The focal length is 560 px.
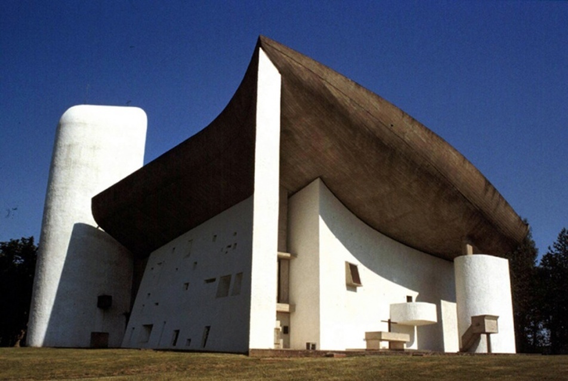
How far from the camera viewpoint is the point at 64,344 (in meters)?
26.0

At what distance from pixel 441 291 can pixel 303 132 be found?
10905 millimetres

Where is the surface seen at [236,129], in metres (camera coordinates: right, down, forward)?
(-1.44, -1.83, 17.05)

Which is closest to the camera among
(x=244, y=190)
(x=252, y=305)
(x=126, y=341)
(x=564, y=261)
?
(x=252, y=305)

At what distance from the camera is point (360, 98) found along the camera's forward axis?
16.6 meters

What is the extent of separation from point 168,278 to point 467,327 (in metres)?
12.0

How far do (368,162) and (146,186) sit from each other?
9.60 m

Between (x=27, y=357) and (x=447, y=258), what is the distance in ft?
56.5

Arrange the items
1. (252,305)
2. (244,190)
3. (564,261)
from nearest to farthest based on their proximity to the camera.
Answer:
(252,305), (244,190), (564,261)

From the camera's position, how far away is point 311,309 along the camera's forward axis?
1845 cm

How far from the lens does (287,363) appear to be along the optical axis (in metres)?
10.8

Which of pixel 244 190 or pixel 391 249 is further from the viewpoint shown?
pixel 391 249

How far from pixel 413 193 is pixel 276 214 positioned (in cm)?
706

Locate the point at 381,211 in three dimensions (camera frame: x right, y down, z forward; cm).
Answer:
(361, 76, 2081)

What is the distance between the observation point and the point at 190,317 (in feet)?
65.0

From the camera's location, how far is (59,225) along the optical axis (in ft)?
89.4

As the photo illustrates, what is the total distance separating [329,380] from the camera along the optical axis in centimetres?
808

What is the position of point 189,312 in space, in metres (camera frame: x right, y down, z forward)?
(-3.36, 4.31, 19.98)

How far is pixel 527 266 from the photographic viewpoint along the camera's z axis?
2828cm

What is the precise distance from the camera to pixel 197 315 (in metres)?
19.1

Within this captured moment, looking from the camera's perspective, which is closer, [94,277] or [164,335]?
[164,335]

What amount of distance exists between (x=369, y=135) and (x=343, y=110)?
4.61 feet

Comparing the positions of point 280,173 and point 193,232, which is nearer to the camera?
point 280,173
